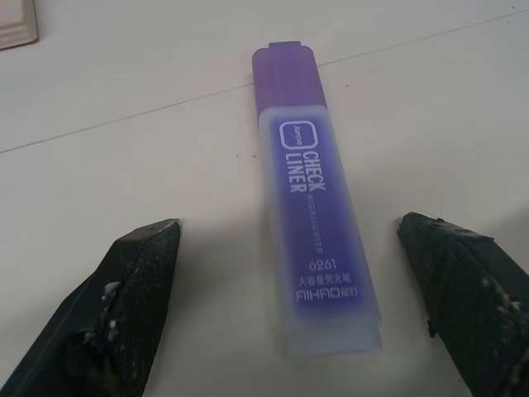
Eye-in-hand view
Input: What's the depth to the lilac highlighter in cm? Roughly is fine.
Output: The lilac highlighter is at a depth of 9cm.
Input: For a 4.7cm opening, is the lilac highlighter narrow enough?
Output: Yes
